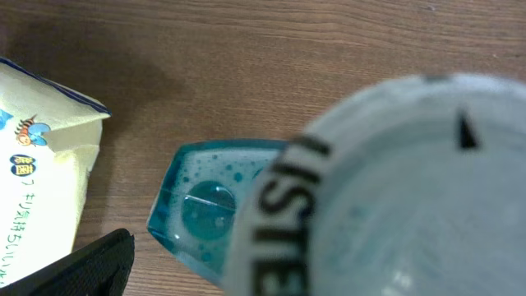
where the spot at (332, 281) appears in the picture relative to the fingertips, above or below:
below
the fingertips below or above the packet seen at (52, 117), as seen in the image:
below
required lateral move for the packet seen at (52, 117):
left
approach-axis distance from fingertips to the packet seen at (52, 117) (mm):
67
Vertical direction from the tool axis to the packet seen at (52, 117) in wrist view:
up
